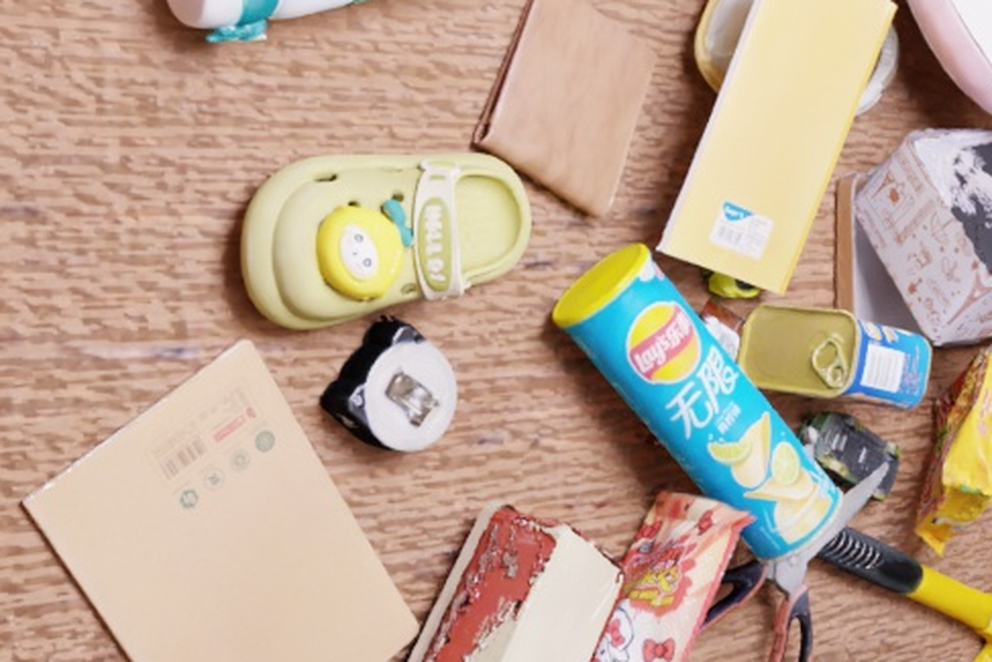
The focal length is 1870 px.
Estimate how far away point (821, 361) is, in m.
1.217
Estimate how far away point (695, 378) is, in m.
1.199
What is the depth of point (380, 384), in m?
1.037
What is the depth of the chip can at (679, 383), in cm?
115.5
